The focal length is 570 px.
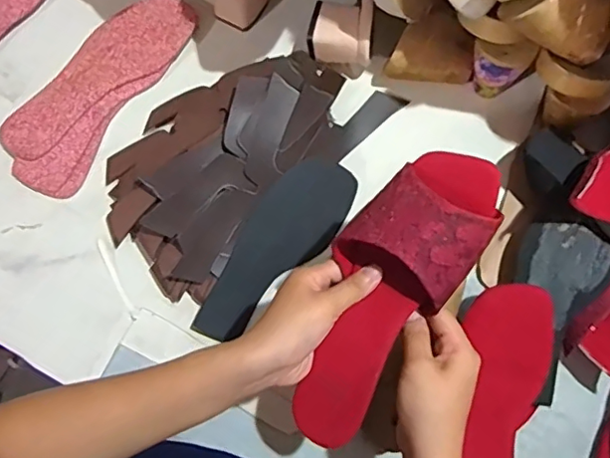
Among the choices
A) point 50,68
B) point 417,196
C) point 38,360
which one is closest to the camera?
point 417,196

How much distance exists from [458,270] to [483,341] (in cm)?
15.7

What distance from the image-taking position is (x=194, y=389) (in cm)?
38.4

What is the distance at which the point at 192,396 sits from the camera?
38.5 centimetres

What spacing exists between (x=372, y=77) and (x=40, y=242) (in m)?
0.39

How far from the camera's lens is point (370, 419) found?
546 millimetres

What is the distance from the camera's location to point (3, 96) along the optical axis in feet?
2.05

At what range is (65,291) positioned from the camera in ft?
1.89

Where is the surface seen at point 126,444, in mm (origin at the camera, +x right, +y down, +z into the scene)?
(-121, 146, 385)

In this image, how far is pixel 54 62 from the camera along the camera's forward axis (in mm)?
622

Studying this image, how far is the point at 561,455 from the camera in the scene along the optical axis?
0.54 m

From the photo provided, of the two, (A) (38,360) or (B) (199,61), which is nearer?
(A) (38,360)

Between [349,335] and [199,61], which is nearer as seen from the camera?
[349,335]

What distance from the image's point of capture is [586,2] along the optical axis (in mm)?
460

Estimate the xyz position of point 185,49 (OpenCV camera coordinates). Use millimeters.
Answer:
(-133, -200, 636)

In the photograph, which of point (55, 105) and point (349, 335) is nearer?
point (349, 335)

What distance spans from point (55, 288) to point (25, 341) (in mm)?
58

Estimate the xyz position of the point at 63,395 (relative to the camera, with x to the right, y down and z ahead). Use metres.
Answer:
(-0.162, 0.112, 0.381)

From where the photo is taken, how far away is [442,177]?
0.41 metres

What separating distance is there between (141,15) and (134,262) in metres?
0.28

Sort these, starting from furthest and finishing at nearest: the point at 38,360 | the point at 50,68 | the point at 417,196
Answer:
the point at 50,68 > the point at 38,360 > the point at 417,196

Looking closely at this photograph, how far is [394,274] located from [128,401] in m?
0.21

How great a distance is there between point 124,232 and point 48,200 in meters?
0.09
